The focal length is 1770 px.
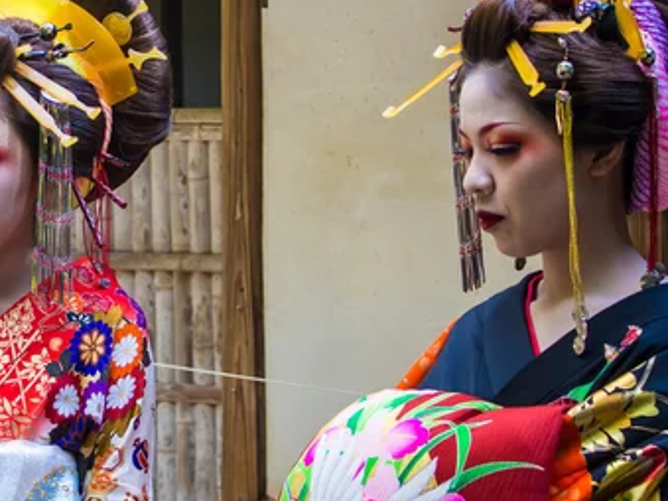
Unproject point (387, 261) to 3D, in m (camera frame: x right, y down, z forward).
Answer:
(0.18, 0.04, 6.03)

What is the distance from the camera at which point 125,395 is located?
11.4 ft

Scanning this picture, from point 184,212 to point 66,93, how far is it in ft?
12.1

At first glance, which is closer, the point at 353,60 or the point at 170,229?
the point at 353,60

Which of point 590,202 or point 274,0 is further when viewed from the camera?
point 274,0

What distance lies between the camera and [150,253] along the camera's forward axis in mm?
7206

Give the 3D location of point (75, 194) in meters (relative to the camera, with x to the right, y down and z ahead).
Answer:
(-0.52, -0.11, 3.53)

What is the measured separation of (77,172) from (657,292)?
1.21 m

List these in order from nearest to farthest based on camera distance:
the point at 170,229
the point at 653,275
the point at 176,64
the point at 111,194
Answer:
the point at 653,275 → the point at 111,194 → the point at 170,229 → the point at 176,64

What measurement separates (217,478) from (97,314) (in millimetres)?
3660

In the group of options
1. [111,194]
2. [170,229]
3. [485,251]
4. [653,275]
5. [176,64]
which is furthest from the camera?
[176,64]

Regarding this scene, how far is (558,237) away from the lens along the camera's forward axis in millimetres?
3106

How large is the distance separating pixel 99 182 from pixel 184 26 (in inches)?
258

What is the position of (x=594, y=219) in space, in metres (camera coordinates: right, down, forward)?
(0.46, -0.05, 3.13)

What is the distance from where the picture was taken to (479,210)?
311 centimetres

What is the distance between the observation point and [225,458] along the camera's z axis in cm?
629

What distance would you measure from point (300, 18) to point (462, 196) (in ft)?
9.50

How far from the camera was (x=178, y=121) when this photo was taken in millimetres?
7081

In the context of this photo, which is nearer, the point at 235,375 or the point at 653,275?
the point at 653,275

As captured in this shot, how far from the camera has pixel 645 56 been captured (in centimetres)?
307

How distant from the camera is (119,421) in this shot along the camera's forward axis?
3453mm

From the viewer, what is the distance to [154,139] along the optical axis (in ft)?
12.3

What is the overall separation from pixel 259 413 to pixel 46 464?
2866mm
